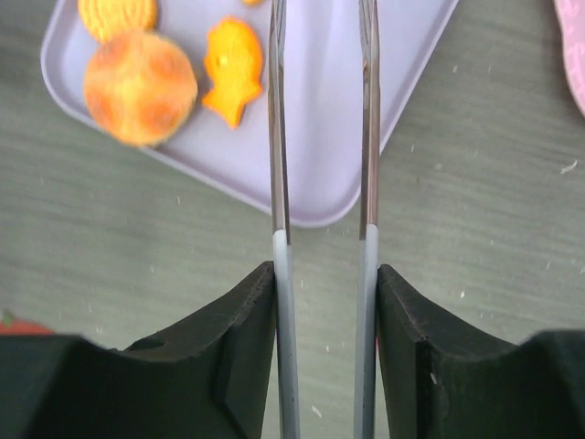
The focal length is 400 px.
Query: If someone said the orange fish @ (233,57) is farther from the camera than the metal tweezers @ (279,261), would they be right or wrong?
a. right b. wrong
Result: a.
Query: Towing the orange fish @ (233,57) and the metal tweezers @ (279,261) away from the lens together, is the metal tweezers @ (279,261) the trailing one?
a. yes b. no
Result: a.
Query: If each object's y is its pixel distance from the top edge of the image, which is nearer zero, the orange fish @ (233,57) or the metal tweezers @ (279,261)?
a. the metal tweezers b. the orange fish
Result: b.
